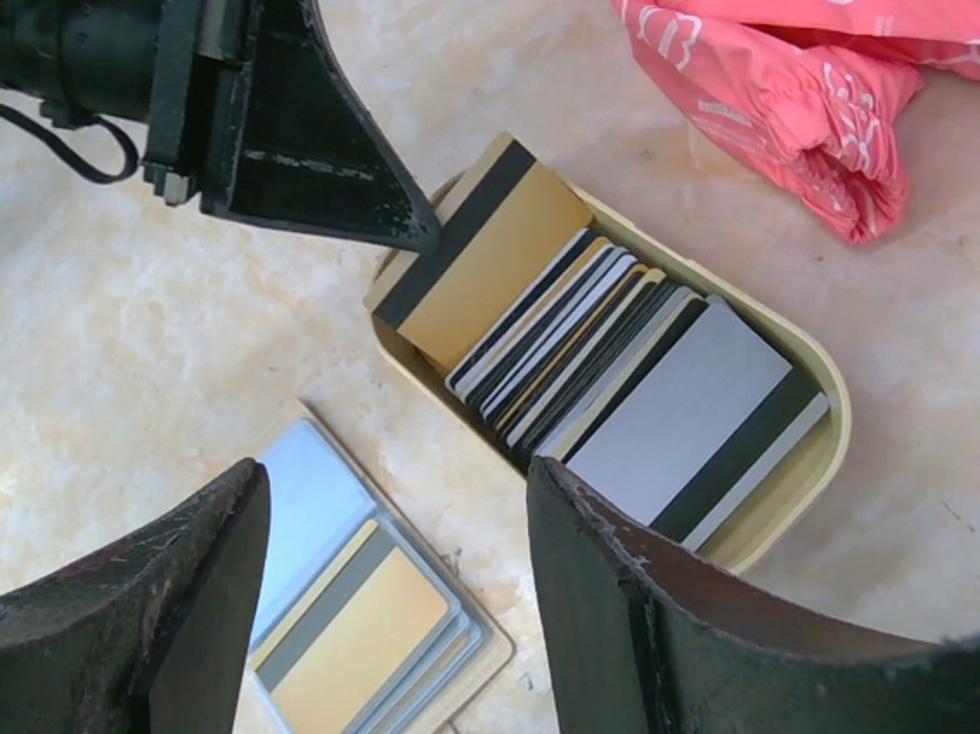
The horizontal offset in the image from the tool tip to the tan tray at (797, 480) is 0.132 m right.
